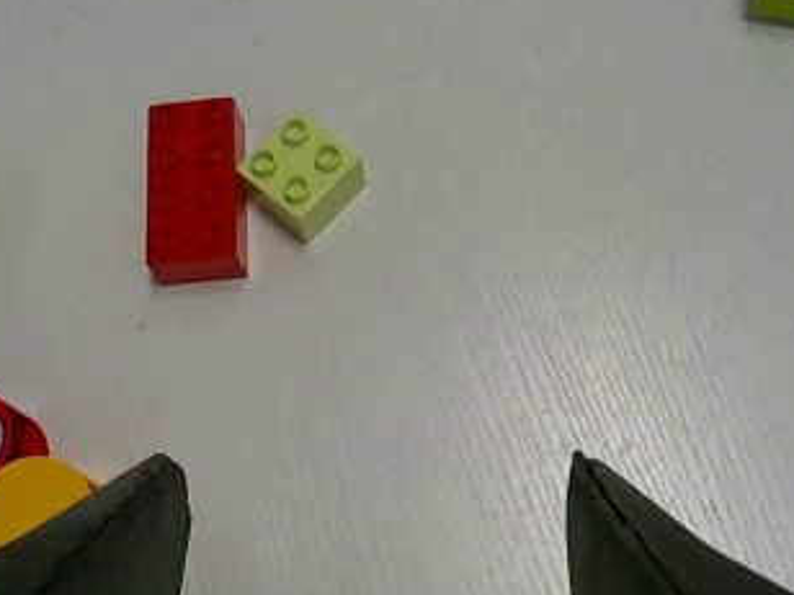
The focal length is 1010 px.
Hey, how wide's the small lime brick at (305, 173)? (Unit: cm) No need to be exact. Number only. 3
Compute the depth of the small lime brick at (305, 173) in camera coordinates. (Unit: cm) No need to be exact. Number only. 35
